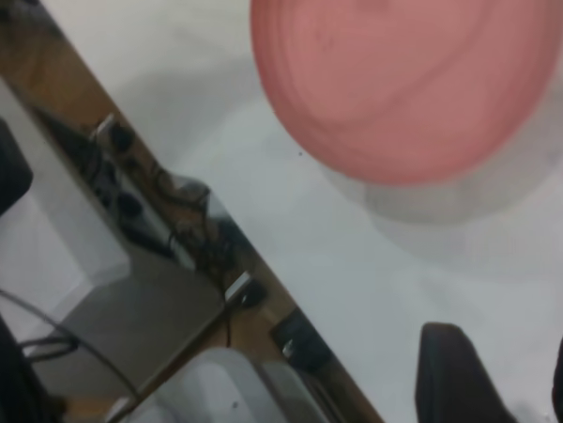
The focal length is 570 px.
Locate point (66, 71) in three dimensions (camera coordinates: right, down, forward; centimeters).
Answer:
(-81.3, -52.6, 218.2)

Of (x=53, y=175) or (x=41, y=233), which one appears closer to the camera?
(x=41, y=233)

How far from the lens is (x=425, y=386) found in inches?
4.39

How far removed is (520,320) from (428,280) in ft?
0.217

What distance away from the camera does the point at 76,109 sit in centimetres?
208.5

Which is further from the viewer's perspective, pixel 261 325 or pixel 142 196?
pixel 142 196

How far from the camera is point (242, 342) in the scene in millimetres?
1495

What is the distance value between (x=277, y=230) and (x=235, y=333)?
3.541 ft

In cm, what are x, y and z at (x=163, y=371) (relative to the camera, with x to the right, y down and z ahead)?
(-29.0, 39.5, 140.7)

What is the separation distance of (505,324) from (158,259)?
956mm

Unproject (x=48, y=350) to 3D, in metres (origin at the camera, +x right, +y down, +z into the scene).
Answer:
(-0.427, 0.254, 1.049)

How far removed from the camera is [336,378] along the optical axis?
4.412ft

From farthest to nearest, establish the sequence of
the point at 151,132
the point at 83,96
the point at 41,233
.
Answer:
the point at 83,96, the point at 41,233, the point at 151,132

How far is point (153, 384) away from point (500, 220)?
3.872ft

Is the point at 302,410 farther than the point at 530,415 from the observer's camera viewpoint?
Yes

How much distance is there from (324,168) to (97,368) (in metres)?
0.900

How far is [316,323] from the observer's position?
1.447 feet

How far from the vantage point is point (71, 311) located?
1.034m

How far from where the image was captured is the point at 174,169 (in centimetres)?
55.6

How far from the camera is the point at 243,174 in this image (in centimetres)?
52.0

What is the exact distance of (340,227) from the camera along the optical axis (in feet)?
1.515

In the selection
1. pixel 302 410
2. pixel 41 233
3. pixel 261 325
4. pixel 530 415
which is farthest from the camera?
pixel 261 325

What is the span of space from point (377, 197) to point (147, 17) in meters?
0.362
